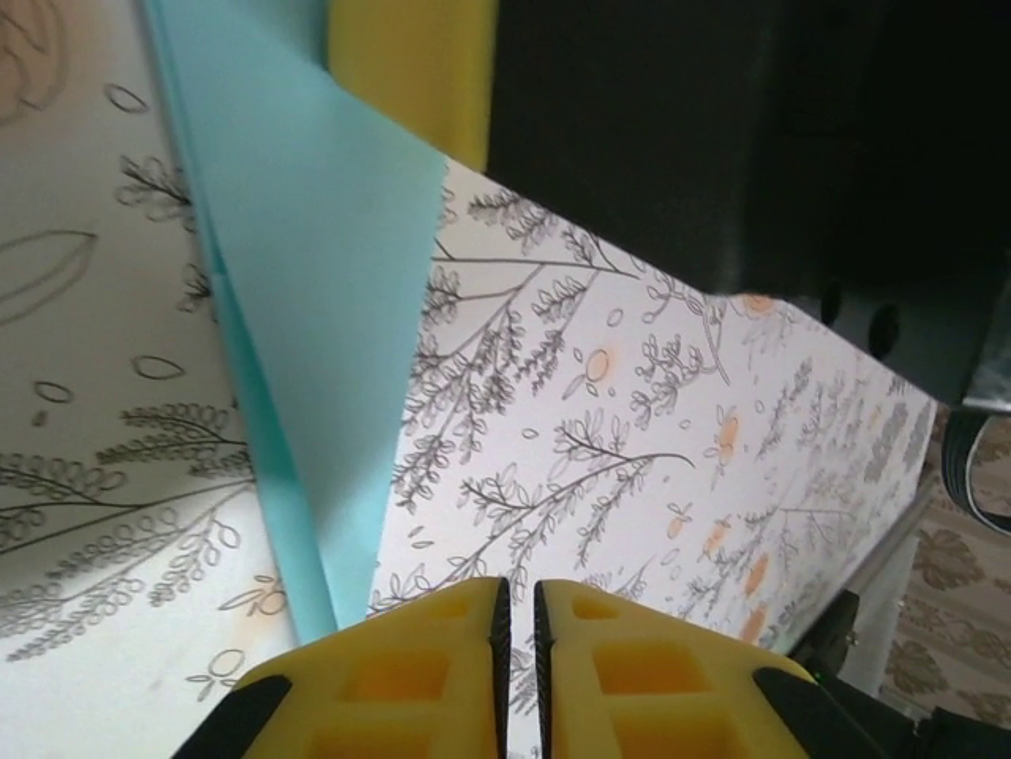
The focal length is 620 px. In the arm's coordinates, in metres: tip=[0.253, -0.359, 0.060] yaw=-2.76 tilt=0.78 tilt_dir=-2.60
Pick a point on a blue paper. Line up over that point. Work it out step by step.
Blue paper: pixel (318, 193)
Going straight down, the gripper lands at: (364, 499)
Gap right in the picture ≈ -0.003 m
Gap up in the picture ≈ 0.059 m
Picture right, in the arm's axes = (cos(yaw), sin(yaw)) = (cos(-2.76), sin(-2.76)) = (-0.928, -0.372)
Picture up, in the arm's axes = (-sin(yaw), cos(yaw)) = (0.372, -0.928)
Move = gap right × picture right + gap up × picture up = -0.003 × (-0.928, -0.372) + 0.059 × (0.372, -0.928) = (0.025, -0.054) m
New position = tip + move = (0.253, -0.359) + (0.025, -0.054) = (0.278, -0.413) m
Distance to move = √(0.025² + (-0.054)²) = 0.060 m
Already lined up (within 0.02 m)? 0.060 ≥ 0.02, so no
